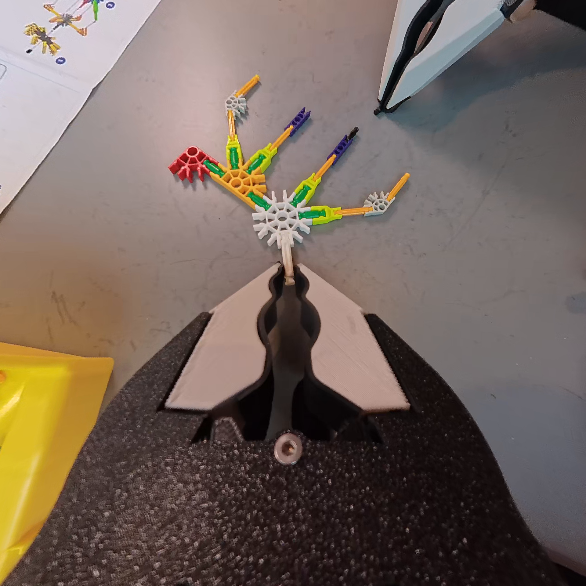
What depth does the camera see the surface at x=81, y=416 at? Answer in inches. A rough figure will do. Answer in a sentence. The depth of the surface at x=81, y=416 is 4 inches.
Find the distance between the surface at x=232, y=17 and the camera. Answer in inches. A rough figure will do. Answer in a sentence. The range from the camera to the surface at x=232, y=17 is 8 inches.
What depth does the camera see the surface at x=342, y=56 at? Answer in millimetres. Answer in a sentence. The surface at x=342, y=56 is at a depth of 186 millimetres.
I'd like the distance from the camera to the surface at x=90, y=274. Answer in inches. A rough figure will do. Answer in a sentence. The surface at x=90, y=274 sits 6 inches from the camera.
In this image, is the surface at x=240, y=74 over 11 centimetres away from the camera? yep
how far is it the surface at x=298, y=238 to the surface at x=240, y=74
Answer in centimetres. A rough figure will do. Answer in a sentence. The Euclidean distance from the surface at x=298, y=238 to the surface at x=240, y=74 measures 14 centimetres.
